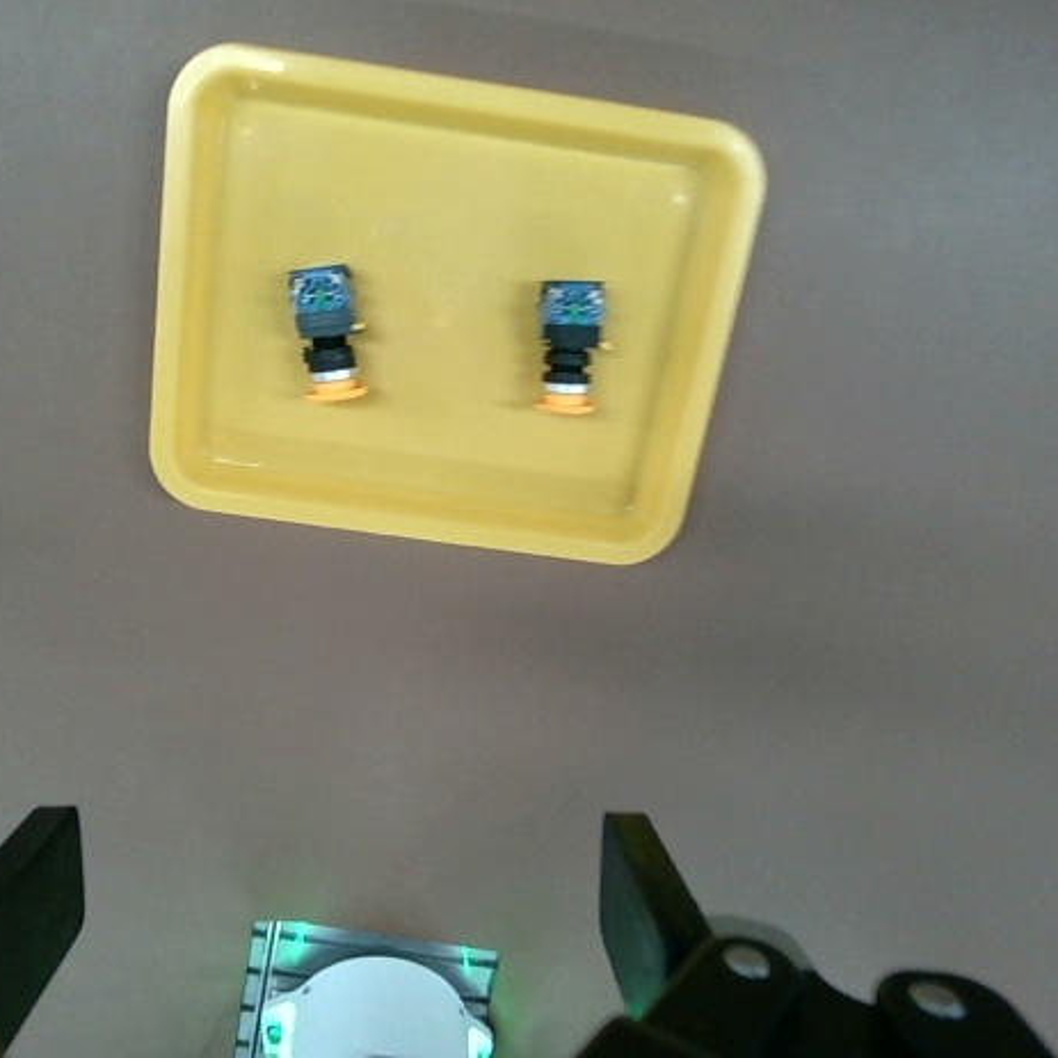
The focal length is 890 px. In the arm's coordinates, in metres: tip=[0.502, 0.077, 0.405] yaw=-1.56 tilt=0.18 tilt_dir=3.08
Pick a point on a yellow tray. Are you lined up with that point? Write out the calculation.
Yellow tray: pixel (458, 190)
Where the gripper would land: (394, 413)
Gap right in the image ≈ 0.039 m
Gap up in the image ≈ 0.133 m
Image right, in the arm's axes = (cos(yaw), sin(yaw)) = (cos(-1.56), sin(-1.56)) = (0.011, -1.000)
Image up, in the arm's axes = (-sin(yaw), cos(yaw)) = (1.000, 0.011)
Move = gap right × image right + gap up × image up = 0.039 × (0.011, -1.000) + 0.133 × (1.000, 0.011) = (0.133, -0.038) m
Goal = tip + move = (0.502, 0.077) + (0.133, -0.038) = (0.635, 0.039) m
Distance to move = √(0.133² + (-0.038)²) = 0.138 m
Lined up (within 0.02 m)? 0.138 ≥ 0.02, so no
